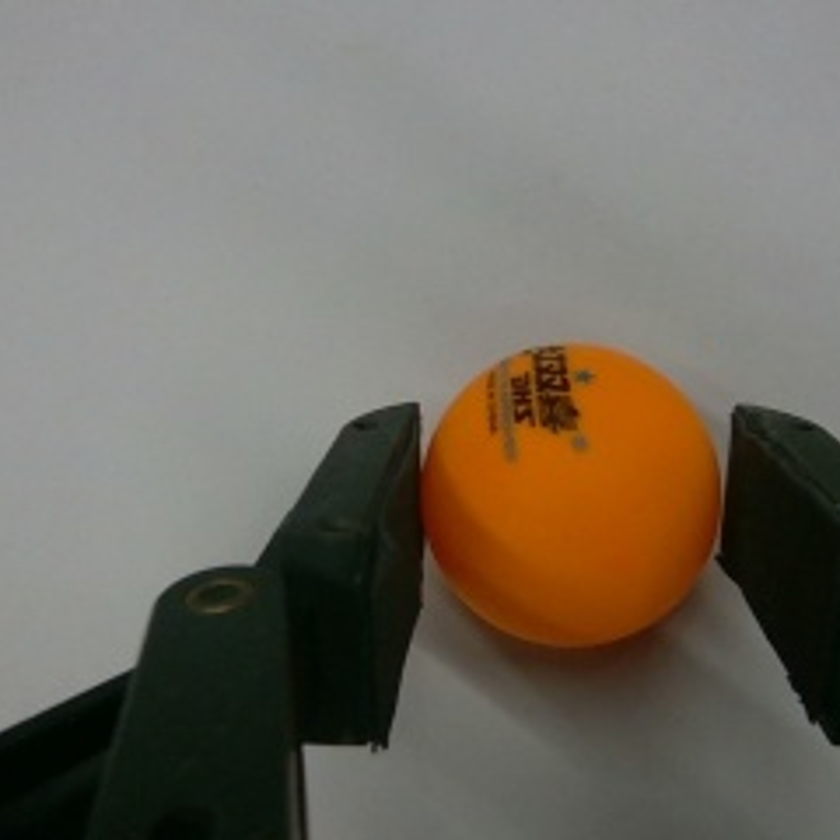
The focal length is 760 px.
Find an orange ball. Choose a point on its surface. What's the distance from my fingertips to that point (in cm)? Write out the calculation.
Where the fingertips would meet: at (573, 463), depth ≈ 11.2 cm
Orange ball: at (568, 470), depth ≈ 8.2 cm
Ahead = object depth − fingertip depth = 8.2 − 11.2 = -3.0 cm
Right of the fingertips ≈ -0.3 cm
Down from the fingertips ≈ -0.1 cm
Distance = √(ahead² + right² + down²) = √((-3.0)² + (-0.3)² + (-0.1)²) = 3.0 cm
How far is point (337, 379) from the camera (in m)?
0.128
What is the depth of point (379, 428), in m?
0.092
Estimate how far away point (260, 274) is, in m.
0.135
